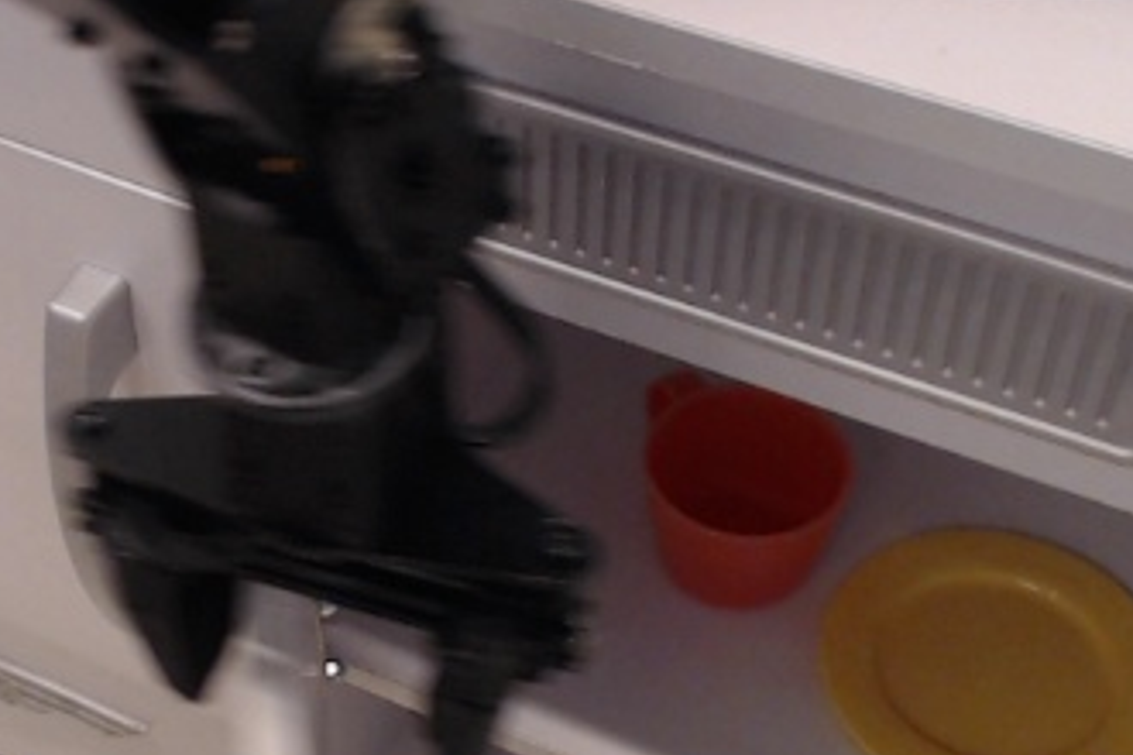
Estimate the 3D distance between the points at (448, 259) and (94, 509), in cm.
10.7
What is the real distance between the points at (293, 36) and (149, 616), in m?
0.174
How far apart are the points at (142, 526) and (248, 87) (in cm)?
15.1
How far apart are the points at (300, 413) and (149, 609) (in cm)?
8.6
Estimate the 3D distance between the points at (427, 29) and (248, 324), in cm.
6.6
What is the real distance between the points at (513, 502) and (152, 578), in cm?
7.3
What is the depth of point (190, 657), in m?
0.425
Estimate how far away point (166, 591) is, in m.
0.404
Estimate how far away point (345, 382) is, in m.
0.341
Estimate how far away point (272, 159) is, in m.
0.327
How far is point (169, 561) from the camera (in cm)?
40.0
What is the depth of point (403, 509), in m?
0.381
